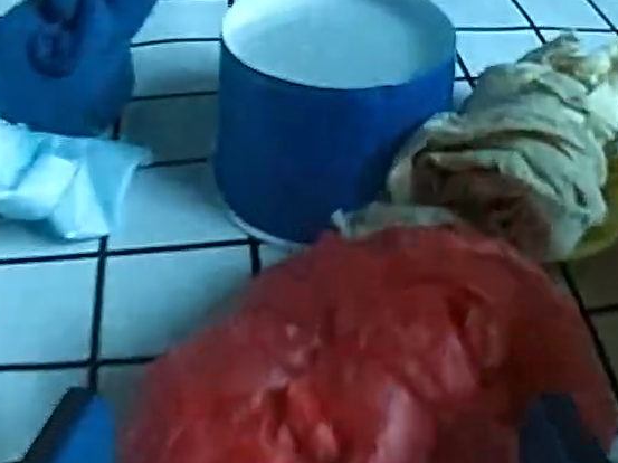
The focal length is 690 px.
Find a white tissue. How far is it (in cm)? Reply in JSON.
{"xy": [29, 167], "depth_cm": 17.9}
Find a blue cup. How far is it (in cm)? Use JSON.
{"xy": [331, 111], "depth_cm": 17.3}
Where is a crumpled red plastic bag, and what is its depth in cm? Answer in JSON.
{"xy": [342, 413], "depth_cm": 11.7}
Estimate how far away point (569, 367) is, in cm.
13.6
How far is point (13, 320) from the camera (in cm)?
17.8
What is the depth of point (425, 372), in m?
0.12
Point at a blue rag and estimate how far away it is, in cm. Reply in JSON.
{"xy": [63, 44], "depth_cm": 20.5}
